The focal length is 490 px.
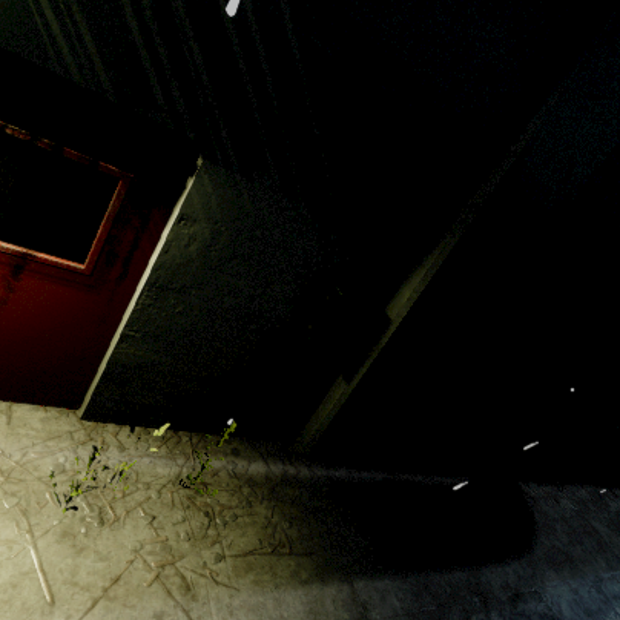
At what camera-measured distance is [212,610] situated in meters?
3.31

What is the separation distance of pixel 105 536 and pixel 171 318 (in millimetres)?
1525

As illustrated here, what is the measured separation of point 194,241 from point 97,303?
2.75 ft

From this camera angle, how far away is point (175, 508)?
3838 mm

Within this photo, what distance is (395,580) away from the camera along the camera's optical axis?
4219mm

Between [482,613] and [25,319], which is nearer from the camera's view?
[25,319]

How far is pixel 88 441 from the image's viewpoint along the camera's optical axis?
4.00 meters

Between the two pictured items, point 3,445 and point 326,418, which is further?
point 326,418

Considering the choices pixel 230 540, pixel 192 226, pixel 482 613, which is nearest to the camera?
pixel 192 226

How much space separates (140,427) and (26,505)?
1095 mm

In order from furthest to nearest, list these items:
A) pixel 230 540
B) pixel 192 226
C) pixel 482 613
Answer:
pixel 482 613
pixel 230 540
pixel 192 226

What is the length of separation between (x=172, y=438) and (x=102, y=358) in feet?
3.10

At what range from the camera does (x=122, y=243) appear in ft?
11.6

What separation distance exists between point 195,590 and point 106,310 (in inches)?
80.0

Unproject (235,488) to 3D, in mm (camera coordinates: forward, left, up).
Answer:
(4273, 601, -1528)

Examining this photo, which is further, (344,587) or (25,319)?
(344,587)

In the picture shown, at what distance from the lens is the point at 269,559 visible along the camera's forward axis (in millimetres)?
3829

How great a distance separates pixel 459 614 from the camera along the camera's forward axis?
423 cm

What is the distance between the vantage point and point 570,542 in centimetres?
619

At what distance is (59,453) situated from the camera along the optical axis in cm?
379

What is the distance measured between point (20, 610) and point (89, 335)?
68.9 inches

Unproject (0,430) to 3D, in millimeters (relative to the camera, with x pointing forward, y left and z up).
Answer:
(3740, 2118, -849)

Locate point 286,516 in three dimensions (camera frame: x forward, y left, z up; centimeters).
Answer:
(427, 18, -179)
